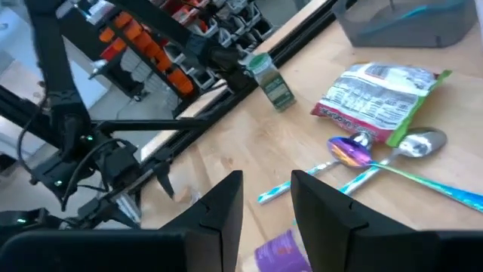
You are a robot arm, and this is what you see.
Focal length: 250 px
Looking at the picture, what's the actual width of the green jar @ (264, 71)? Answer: 3.8 centimeters
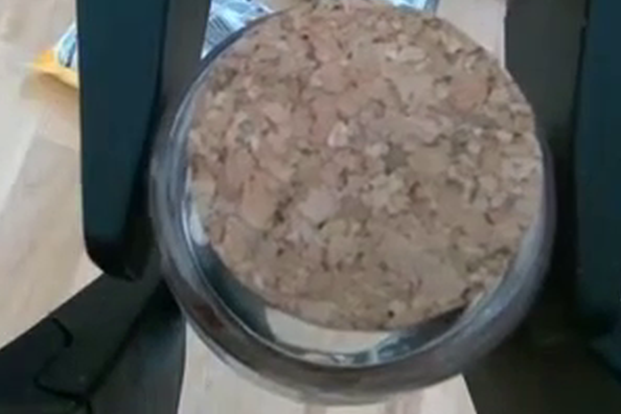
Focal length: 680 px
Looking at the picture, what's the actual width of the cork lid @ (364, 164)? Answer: 3.0 centimeters
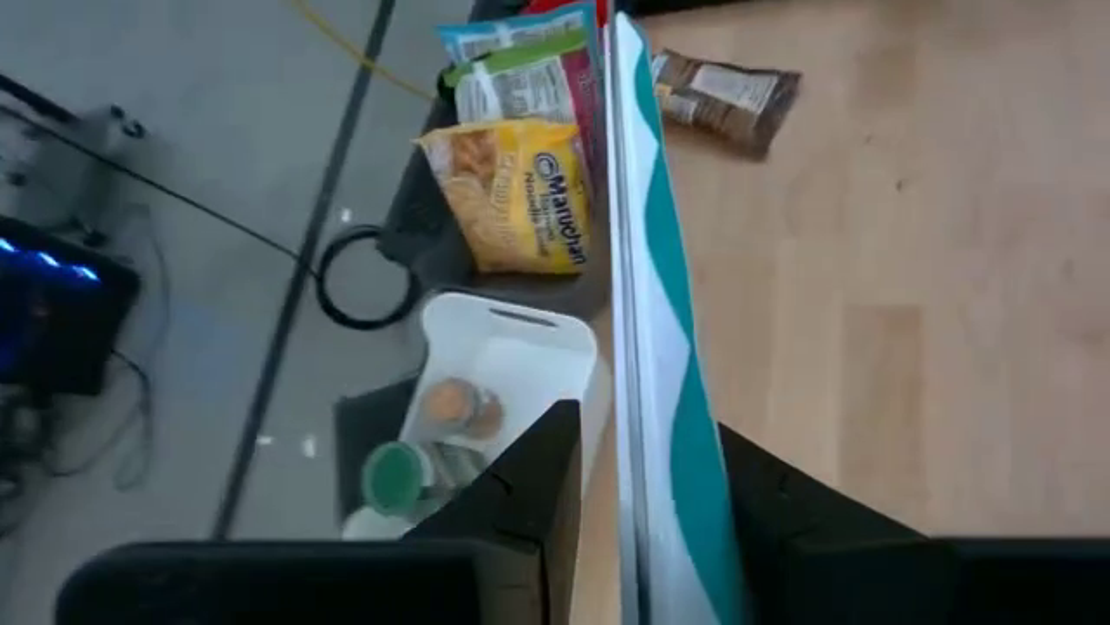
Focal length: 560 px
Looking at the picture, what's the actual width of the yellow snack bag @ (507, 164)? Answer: 10.6 centimeters
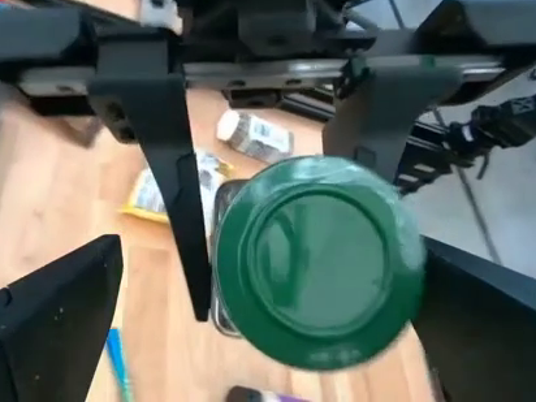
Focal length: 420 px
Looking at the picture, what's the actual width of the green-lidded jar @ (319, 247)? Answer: 4.5 centimeters
